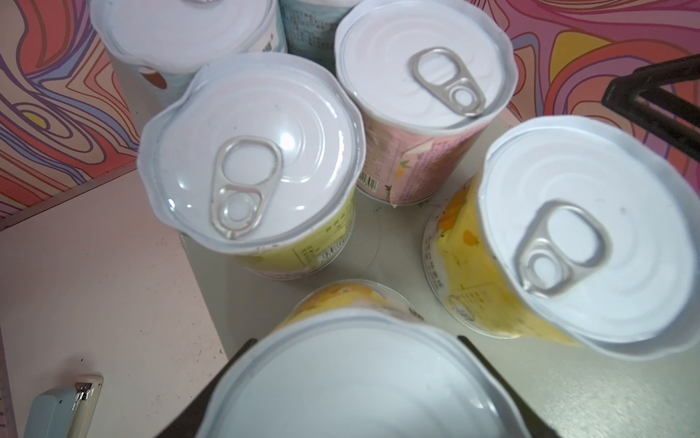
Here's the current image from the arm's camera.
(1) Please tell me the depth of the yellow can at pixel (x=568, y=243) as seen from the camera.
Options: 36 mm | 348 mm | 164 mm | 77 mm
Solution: 77 mm
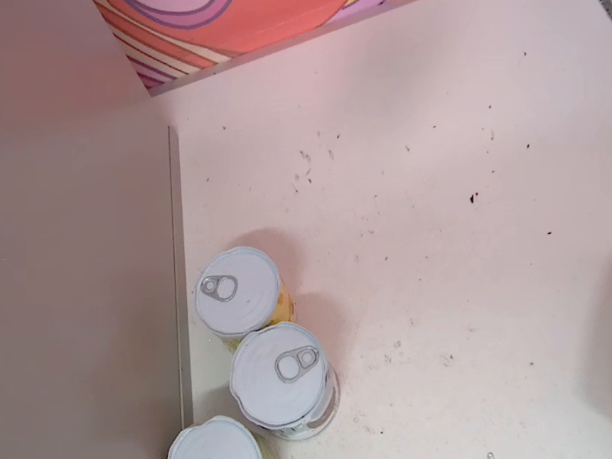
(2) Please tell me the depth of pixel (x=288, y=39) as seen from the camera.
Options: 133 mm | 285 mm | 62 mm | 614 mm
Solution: 614 mm
